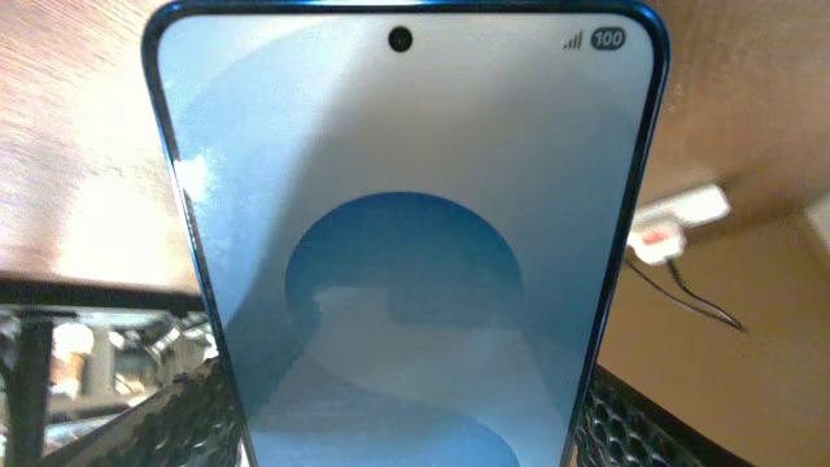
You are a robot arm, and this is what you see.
In the camera's picture, would you move the gripper up or down to point at the phone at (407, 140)? Answer: Up
